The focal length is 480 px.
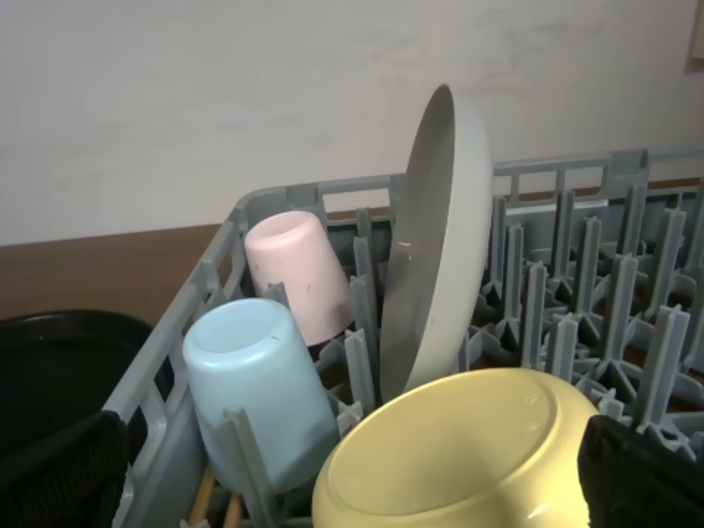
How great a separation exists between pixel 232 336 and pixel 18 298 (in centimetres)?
44.7

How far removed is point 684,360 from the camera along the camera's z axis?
1.043ft

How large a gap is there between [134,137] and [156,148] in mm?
29

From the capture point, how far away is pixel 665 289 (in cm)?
36.1

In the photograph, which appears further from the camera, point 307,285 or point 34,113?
point 34,113

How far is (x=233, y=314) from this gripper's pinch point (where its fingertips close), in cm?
15.8

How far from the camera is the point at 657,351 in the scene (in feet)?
0.85

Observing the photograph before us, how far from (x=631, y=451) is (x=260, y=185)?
573mm

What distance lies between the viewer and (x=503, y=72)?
52.6 cm

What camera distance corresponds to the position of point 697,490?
6.5 centimetres

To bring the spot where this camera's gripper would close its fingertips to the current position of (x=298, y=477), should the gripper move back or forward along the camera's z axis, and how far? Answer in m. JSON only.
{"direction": "forward", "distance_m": 0.147}

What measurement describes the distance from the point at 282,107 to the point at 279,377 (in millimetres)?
419

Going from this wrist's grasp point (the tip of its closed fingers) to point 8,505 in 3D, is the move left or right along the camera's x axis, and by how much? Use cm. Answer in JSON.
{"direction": "left", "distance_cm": 4.6}

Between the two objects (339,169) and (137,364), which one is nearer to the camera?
(137,364)

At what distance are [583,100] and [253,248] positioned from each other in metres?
0.43

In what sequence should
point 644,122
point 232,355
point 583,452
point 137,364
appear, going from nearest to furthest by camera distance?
1. point 583,452
2. point 232,355
3. point 137,364
4. point 644,122

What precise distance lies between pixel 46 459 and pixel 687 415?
1.002 ft

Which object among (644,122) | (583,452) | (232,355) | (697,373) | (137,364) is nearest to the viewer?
(583,452)

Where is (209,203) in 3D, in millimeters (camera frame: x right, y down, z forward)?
(-190, -81, 630)

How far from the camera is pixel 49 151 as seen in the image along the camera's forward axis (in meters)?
0.61

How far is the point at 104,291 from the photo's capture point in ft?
1.72

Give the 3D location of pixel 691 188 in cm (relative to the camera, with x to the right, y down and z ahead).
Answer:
(29.9, -6.7, 41.6)

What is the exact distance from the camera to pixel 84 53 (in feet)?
1.79

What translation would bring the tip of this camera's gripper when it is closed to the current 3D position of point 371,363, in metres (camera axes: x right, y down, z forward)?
(0.014, 0.036, 0.243)

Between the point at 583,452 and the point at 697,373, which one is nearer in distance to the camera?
the point at 583,452

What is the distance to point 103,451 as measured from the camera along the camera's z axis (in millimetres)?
87

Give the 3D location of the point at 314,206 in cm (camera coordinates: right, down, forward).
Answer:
(-3.4, -5.3, 43.4)
